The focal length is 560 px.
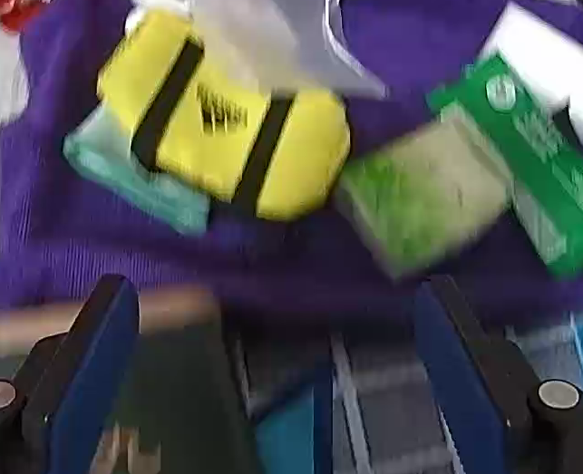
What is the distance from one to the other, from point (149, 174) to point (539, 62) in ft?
0.740

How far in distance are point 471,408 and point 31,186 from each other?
18.3 cm

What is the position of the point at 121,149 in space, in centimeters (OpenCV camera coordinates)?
(-7.5, -3.7, 23.4)

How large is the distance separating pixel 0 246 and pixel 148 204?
0.068 m

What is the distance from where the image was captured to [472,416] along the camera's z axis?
86 millimetres

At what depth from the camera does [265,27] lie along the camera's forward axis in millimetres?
261

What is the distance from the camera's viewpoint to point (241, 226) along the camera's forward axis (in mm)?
246

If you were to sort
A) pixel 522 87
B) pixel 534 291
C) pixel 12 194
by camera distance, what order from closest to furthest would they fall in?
pixel 12 194 → pixel 534 291 → pixel 522 87

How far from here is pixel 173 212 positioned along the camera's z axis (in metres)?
0.236

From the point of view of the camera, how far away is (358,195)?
242 mm

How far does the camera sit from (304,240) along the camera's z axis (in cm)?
25.0

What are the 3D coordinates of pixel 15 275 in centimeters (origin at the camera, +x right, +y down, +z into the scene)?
(-9.2, 1.6, 17.2)

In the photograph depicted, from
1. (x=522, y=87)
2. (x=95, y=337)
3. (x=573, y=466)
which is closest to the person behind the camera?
(x=573, y=466)

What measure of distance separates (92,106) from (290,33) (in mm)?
106

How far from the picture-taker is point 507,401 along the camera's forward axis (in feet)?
0.261

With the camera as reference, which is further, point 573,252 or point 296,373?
point 573,252

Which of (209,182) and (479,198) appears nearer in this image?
(209,182)

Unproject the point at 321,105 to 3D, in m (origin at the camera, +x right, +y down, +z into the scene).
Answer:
(0.013, -0.058, 0.243)

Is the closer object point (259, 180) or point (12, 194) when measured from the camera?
point (12, 194)

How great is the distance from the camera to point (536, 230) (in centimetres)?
26.7

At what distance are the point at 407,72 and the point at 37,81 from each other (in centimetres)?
20.3

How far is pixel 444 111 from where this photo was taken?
29.3 centimetres

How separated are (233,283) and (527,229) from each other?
0.521 feet
